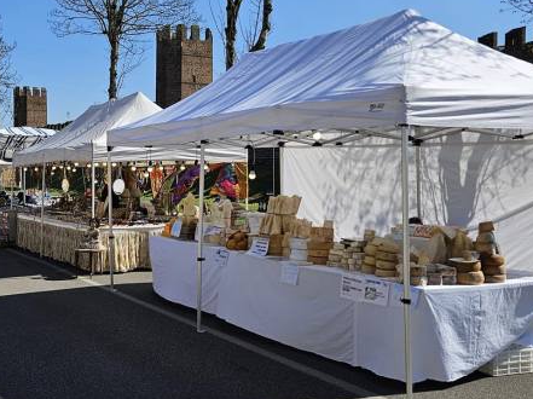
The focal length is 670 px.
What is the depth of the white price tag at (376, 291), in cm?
547.5
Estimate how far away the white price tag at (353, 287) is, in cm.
572.3
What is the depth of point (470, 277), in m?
5.477
